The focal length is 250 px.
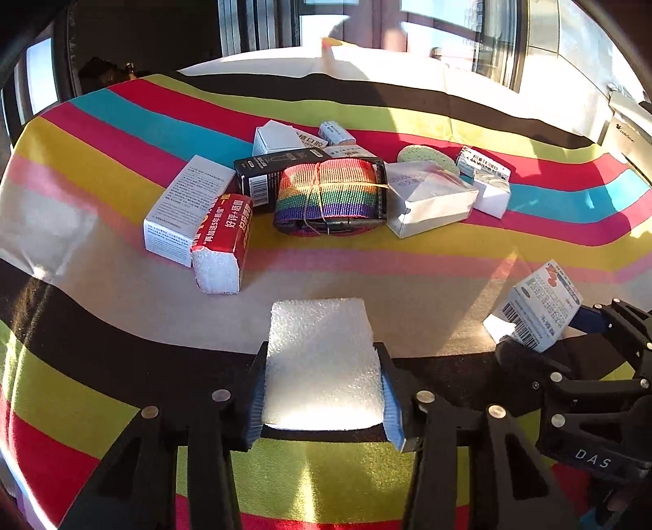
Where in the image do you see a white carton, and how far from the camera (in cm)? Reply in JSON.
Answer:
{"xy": [188, 200], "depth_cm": 15.3}

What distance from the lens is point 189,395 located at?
11.1 cm

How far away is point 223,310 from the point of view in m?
0.146

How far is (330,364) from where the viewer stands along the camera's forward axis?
0.097 meters

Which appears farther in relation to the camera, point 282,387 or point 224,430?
point 282,387

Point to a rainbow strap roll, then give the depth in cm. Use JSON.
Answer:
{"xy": [330, 192], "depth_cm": 15.8}

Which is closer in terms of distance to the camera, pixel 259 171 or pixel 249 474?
pixel 249 474

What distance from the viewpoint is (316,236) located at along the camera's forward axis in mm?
188

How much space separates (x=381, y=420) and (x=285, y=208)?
140mm

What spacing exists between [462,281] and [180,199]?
0.681 feet

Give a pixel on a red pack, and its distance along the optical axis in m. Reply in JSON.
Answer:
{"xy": [222, 241], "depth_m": 0.128}

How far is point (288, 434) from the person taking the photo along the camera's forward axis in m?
0.102

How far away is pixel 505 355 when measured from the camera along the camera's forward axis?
0.109 metres

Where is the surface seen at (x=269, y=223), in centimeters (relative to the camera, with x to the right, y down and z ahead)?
(-4.2, -4.8, 19.8)

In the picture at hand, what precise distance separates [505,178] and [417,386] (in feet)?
0.954

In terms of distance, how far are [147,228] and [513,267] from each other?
11.05 inches

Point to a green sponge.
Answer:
[424, 157]

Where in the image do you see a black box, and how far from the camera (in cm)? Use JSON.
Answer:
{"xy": [277, 168], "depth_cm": 18.1}

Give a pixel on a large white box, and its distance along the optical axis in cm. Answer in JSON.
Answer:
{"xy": [428, 196], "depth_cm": 16.6}

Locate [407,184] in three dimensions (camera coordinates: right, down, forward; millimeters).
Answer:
(66, -75, 175)

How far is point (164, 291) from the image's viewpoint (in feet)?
0.495

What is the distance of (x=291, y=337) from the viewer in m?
0.105
